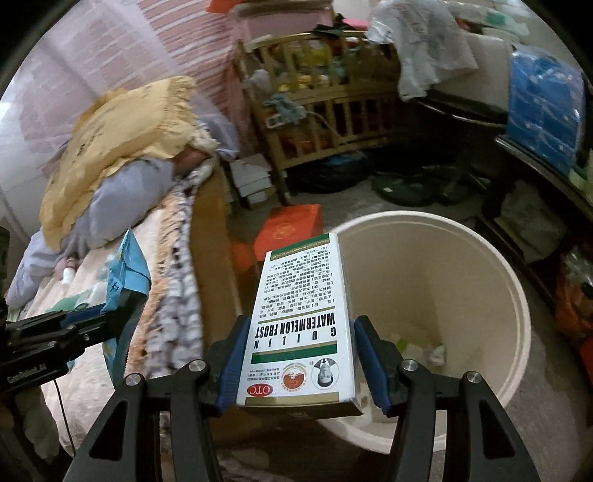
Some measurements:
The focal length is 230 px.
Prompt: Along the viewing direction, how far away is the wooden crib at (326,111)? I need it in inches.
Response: 33.8 inches

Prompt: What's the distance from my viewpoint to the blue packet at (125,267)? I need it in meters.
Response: 0.115 meters

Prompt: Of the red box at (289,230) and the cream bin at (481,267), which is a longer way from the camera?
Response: the red box

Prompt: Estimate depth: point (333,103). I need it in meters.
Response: 0.837 meters

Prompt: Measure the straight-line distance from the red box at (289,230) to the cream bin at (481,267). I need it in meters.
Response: 0.690 meters

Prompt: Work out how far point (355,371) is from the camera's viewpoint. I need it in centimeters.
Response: 7.6 centimeters

